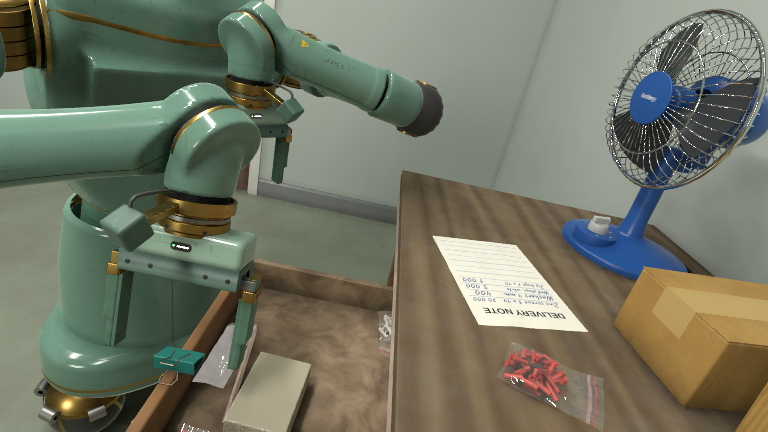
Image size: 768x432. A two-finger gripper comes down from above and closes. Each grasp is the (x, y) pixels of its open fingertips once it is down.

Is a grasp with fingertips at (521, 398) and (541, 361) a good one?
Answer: Yes

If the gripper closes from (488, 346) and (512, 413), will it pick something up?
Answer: No

